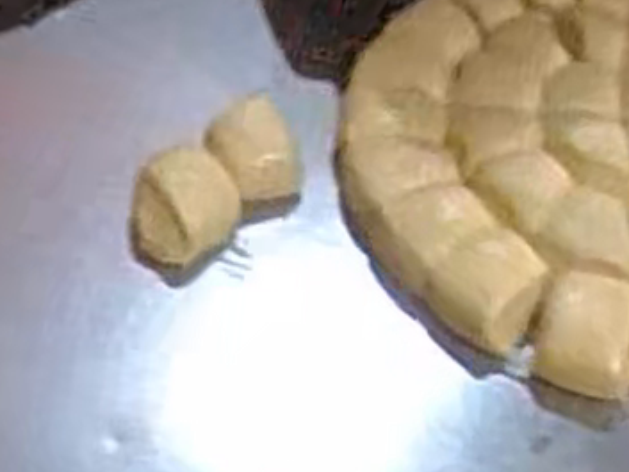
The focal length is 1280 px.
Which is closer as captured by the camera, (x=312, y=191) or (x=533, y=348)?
(x=533, y=348)

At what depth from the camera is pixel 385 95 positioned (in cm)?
72.1

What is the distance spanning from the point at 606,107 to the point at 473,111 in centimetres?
7.6

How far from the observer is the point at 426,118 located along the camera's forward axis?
703 millimetres

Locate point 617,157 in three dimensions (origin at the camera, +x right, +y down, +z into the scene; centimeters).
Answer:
(16.4, -4.2, 68.6)

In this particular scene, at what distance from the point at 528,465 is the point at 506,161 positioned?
0.544ft

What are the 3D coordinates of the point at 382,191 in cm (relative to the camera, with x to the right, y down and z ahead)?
(3.7, -2.4, 68.7)

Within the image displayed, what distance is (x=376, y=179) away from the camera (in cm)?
69.2

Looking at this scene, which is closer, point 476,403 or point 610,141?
point 476,403

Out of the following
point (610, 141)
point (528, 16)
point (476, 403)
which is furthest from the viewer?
point (528, 16)

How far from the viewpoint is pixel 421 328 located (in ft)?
2.112

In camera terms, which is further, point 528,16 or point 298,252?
point 528,16

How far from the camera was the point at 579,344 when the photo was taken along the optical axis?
2.063 ft

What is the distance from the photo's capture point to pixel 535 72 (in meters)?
0.744

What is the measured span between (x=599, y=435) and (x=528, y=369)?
4.7 cm

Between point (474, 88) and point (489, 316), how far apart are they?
0.521 ft

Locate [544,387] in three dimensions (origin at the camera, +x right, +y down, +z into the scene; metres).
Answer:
(0.113, 0.075, 0.628)

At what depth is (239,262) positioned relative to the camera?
0.667m

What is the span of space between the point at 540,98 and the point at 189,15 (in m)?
0.222

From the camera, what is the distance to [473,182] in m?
0.667

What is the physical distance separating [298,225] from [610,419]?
0.193 metres

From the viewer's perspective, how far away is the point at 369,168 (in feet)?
2.287

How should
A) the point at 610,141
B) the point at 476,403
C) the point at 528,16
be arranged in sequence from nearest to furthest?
the point at 476,403 < the point at 610,141 < the point at 528,16
